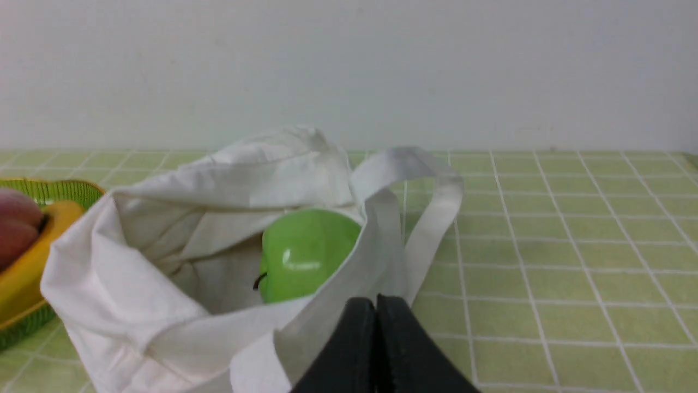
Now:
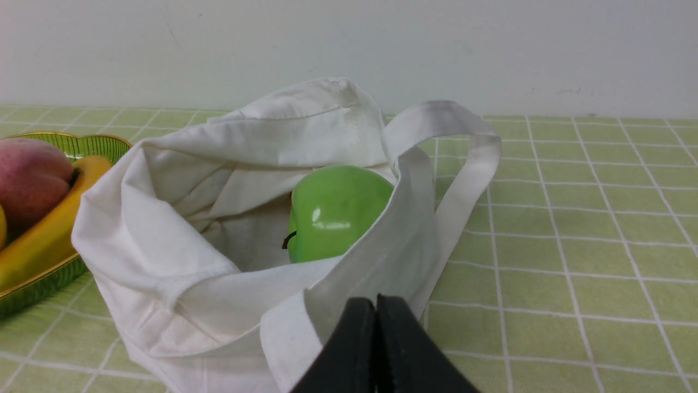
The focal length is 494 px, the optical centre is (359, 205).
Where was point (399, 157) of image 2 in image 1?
[365, 201]
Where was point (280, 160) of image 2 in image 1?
[251, 203]
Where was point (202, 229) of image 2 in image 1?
[173, 271]
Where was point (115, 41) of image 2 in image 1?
[87, 86]
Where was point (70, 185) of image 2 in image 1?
[38, 231]
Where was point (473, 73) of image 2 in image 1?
[437, 111]
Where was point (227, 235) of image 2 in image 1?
[199, 275]
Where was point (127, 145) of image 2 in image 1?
[98, 189]
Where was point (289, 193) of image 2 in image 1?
[260, 235]
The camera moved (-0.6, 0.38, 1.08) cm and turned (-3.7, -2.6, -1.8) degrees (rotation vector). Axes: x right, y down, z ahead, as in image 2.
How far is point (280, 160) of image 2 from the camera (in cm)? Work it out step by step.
Match in image 1: (251, 203)
Lens distortion: small
Corrected for the turn = (251, 203) rotated by (3.7, 2.6, 1.8) degrees = (275, 168)
Parallax in y = 168 - 160 = 8 px, too small to triangulate
Depth by eye ≈ 37.1 cm
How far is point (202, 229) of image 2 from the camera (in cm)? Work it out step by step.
Match in image 1: (173, 271)
Lens distortion: small
Corrected for the turn = (173, 271) rotated by (3.7, 2.6, 1.8) degrees = (198, 233)
Parallax in x = 198 - 202 = -4 px, too small to triangulate
Depth by eye ≈ 36.5 cm
